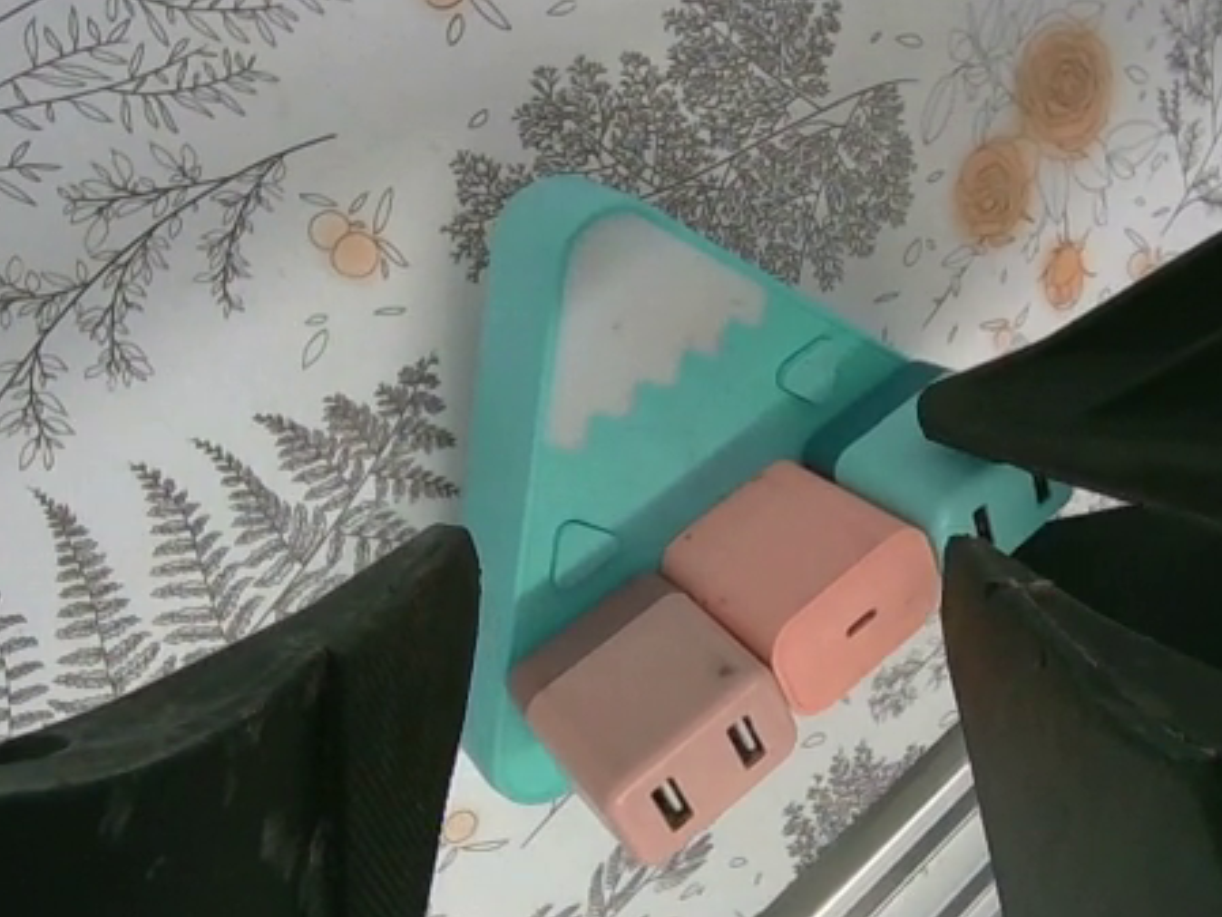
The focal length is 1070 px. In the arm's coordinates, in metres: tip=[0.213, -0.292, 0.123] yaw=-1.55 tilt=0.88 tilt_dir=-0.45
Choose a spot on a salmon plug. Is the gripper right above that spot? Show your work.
Salmon plug: at (804, 580)
Spot straight below the gripper: (537, 477)
Offset right in the image ~ 0.045 m
Offset up in the image ~ -0.020 m
Image right, in the arm's axes = (cos(yaw), sin(yaw)) = (cos(-1.55), sin(-1.55)) = (0.021, -1.000)
Image up, in the arm's axes = (-sin(yaw), cos(yaw)) = (1.000, 0.021)
Move = offset right * image right + offset up * image up = 0.045 * (0.021, -1.000) + (-0.020) * (1.000, 0.021) = (-0.019, -0.045) m
New position = tip + move = (0.213, -0.292) + (-0.019, -0.045) = (0.194, -0.337) m
Length of the move = sqrt((-0.019)**2 + (-0.045)**2) = 0.049 m
Lined up (within 0.02 m)? 0.049 >= 0.02, so no
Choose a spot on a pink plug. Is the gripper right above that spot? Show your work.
Pink plug: at (657, 730)
Spot straight below the gripper: (537, 477)
Offset right in the image ~ 0.011 m
Offset up in the image ~ -0.043 m
Image right, in the arm's axes = (cos(yaw), sin(yaw)) = (cos(-1.55), sin(-1.55)) = (0.021, -1.000)
Image up, in the arm's axes = (-sin(yaw), cos(yaw)) = (1.000, 0.021)
Move = offset right * image right + offset up * image up = 0.011 * (0.021, -1.000) + (-0.043) * (1.000, 0.021) = (-0.043, -0.012) m
New position = tip + move = (0.213, -0.292) + (-0.043, -0.012) = (0.170, -0.304) m
Length of the move = sqrt((-0.043)**2 + (-0.012)**2) = 0.045 m
Lined up (within 0.02 m)? 0.045 >= 0.02, so no
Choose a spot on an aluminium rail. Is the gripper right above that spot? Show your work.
Aluminium rail: at (845, 907)
Spot straight below the gripper: (537, 477)
Offset right in the image ~ 0.113 m
Offset up in the image ~ -0.150 m
Image right, in the arm's axes = (cos(yaw), sin(yaw)) = (cos(-1.55), sin(-1.55)) = (0.021, -1.000)
Image up, in the arm's axes = (-sin(yaw), cos(yaw)) = (1.000, 0.021)
Move = offset right * image right + offset up * image up = 0.113 * (0.021, -1.000) + (-0.150) * (1.000, 0.021) = (-0.148, -0.116) m
New position = tip + move = (0.213, -0.292) + (-0.148, -0.116) = (0.065, -0.408) m
Length of the move = sqrt((-0.148)**2 + (-0.116)**2) = 0.188 m
Lined up (within 0.02 m)? 0.188 >= 0.02, so no
